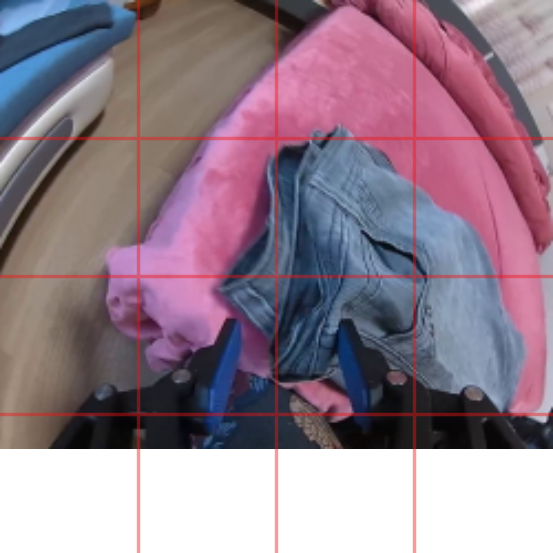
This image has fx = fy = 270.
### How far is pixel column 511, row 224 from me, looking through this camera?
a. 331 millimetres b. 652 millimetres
b

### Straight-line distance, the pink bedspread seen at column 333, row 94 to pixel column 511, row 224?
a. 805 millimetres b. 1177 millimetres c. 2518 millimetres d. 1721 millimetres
a

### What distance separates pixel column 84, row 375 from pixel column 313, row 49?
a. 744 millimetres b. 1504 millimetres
a

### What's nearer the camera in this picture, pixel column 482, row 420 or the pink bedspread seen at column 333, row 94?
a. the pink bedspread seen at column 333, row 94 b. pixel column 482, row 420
b

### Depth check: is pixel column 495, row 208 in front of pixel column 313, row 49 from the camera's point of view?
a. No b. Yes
a

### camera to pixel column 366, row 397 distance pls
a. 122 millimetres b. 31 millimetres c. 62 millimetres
c

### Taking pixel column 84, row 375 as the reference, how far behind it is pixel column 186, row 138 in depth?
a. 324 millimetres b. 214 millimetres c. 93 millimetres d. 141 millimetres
a

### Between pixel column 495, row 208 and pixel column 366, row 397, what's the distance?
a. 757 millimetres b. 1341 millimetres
a

